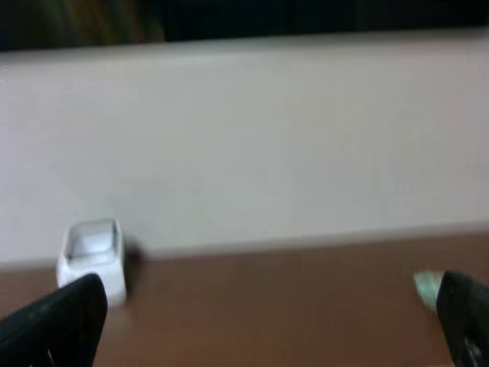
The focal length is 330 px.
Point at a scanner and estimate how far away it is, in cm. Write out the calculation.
Pixel: (93, 259)
Edge pixels: (57, 265), (123, 261)
Size in pixels = sqrt((123 - 57)^2 + (265 - 261)^2) = 66 px
Physical size ≈ 9.3 cm
Distance from the camera = focal length * physical size / size in pixels = 330 * 9.3 / 66 = 46.5 cm
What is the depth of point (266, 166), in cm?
61.2
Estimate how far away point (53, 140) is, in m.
0.573
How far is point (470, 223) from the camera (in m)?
0.670
